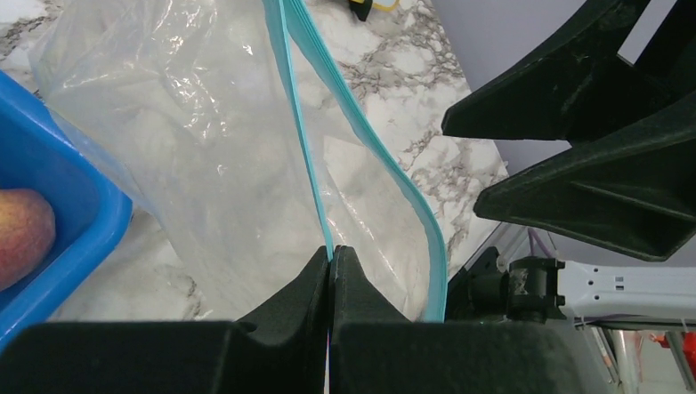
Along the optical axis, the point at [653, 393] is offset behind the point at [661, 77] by 32.8 inches.
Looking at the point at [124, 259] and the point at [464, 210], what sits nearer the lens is the point at [124, 259].
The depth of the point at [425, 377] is 1.2 inches.
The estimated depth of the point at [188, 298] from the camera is 14.1 inches.
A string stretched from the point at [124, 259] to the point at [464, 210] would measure 19.7 inches.
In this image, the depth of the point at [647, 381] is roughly 39.4 inches.
